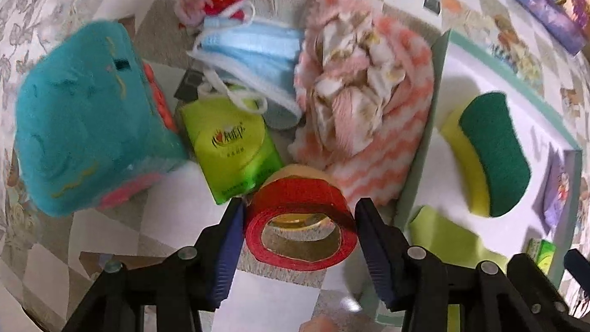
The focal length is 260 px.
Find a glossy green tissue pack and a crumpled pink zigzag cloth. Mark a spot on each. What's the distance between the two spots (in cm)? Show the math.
Glossy green tissue pack: pixel (237, 149), depth ≈ 14.5 cm
Crumpled pink zigzag cloth: pixel (391, 150), depth ≈ 16.3 cm
Gap across the image ≈ 9.7 cm
Depth gap = 16.3 − 14.5 = 1.8 cm
Straight-line distance = √(gap across the image² + depth gap²) = √(9.7² + 1.8²) = 9.9 cm
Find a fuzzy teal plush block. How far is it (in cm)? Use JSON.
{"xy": [89, 122], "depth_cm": 7.7}
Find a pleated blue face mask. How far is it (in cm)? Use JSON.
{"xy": [254, 59], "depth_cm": 16.2}
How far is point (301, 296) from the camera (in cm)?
15.5
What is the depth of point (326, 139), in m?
0.139
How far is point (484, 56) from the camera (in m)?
0.184
